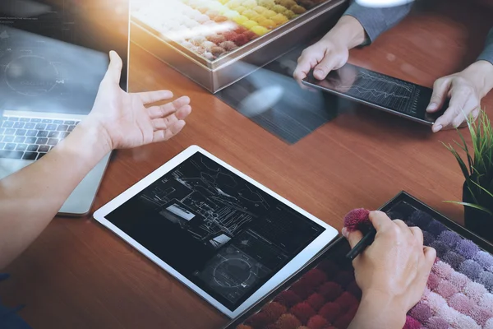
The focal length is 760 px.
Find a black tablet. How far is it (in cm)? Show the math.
Location: (378, 91)
Edges: (311, 73), (444, 109)
Size in pixels = √((444 - 311)² + (109 - 73)²) = 138 px
Actual size ≈ 21.2 cm
Depth = focal length × actual size / size in pixels = 760 × 21.2 / 138 = 116.8 cm
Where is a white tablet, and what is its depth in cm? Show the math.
Location: (215, 229)
Edges: (115, 198), (309, 259)
Size in pixels = √((309 - 115)² + (259 - 198)²) = 203 px
Actual size ≈ 26.6 cm
Depth = focal length × actual size / size in pixels = 760 × 26.6 / 203 = 99.6 cm
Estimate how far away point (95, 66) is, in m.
1.066
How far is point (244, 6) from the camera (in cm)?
130.2
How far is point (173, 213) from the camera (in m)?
1.006
